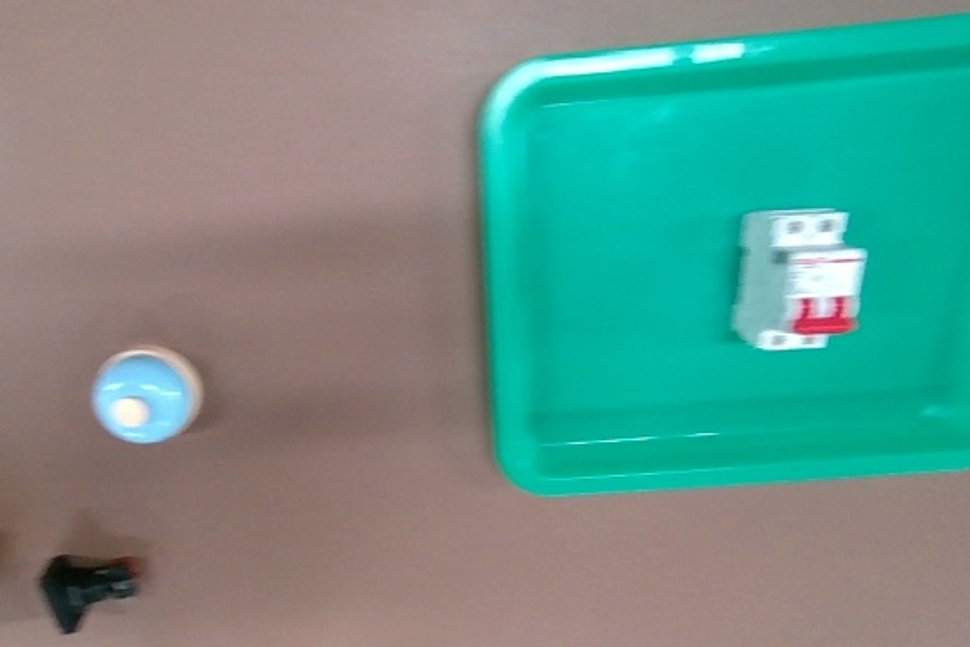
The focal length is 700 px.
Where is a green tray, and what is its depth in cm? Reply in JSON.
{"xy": [626, 160], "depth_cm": 41.1}
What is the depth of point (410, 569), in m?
0.524
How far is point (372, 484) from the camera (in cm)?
49.8
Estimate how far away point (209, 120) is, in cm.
41.1
